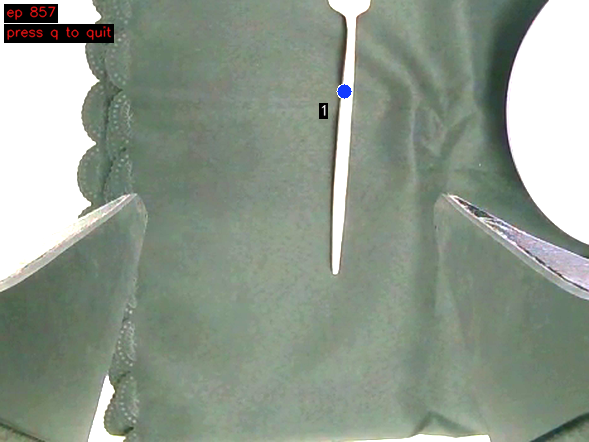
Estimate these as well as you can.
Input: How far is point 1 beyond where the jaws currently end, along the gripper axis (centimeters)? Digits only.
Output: 14.2
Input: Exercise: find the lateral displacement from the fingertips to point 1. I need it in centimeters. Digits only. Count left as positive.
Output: -3.3
